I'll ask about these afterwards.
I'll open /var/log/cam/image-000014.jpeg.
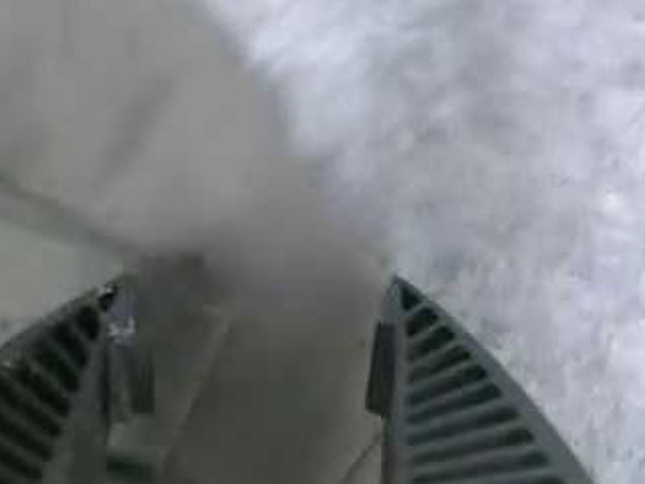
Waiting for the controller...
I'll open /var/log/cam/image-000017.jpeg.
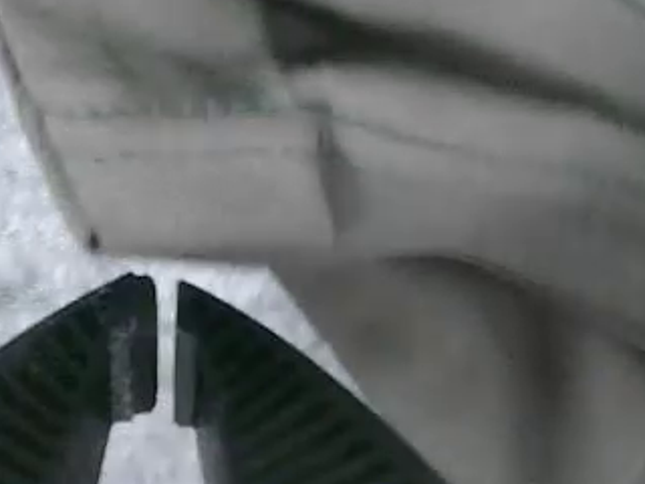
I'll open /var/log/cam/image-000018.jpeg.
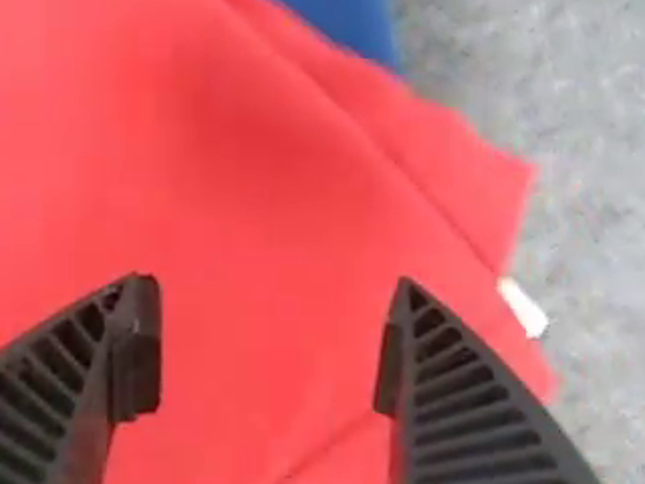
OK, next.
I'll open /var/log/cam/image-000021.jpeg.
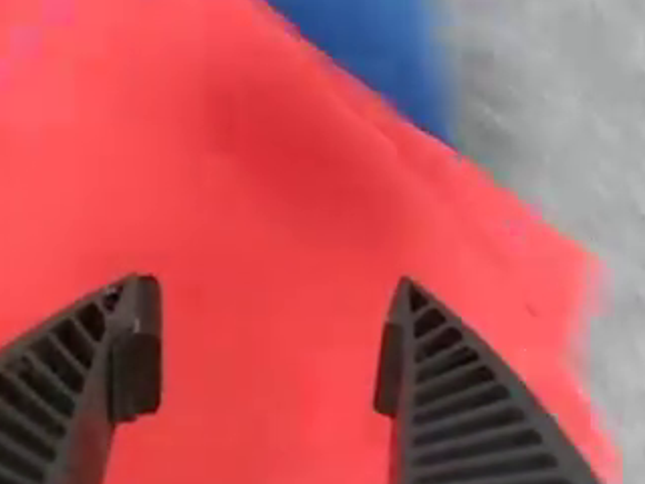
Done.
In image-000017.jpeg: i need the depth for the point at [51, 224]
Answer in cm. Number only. 16
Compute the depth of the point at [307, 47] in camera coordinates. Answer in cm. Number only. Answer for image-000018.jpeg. 21
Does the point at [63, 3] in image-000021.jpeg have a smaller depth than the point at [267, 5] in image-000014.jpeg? Nope.
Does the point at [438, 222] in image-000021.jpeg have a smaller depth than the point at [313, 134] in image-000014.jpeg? Nope.
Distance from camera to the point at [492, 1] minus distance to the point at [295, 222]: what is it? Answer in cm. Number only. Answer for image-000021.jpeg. 11
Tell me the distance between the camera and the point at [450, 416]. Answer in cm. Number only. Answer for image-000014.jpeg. 10
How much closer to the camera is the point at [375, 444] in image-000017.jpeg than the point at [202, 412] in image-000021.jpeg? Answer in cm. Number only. 11
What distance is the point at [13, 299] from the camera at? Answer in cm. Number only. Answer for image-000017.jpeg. 16
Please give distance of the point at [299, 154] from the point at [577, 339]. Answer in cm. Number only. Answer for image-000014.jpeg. 8
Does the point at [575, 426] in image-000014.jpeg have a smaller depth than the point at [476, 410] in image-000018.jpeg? Nope.
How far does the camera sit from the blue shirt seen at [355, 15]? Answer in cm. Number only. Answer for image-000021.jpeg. 28
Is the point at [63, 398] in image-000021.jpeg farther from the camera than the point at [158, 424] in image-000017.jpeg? Nope.
